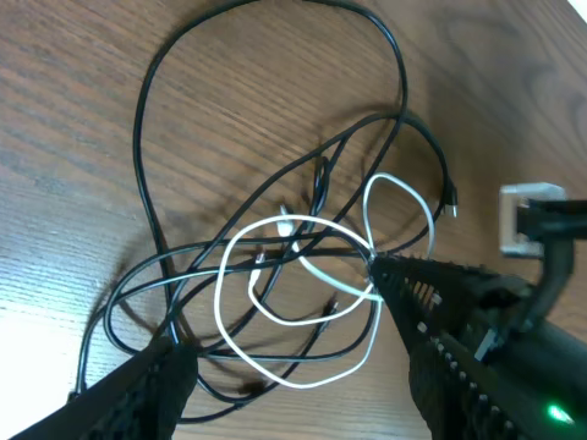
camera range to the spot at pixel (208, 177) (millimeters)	290
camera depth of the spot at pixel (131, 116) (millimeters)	259
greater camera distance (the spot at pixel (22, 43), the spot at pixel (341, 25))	spot at pixel (341, 25)
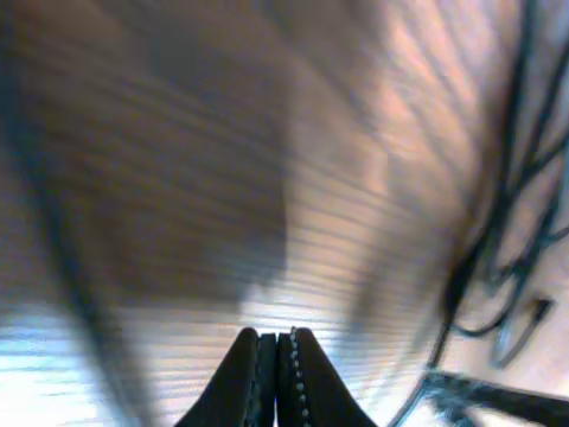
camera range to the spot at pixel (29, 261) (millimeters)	68
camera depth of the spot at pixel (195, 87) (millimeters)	72
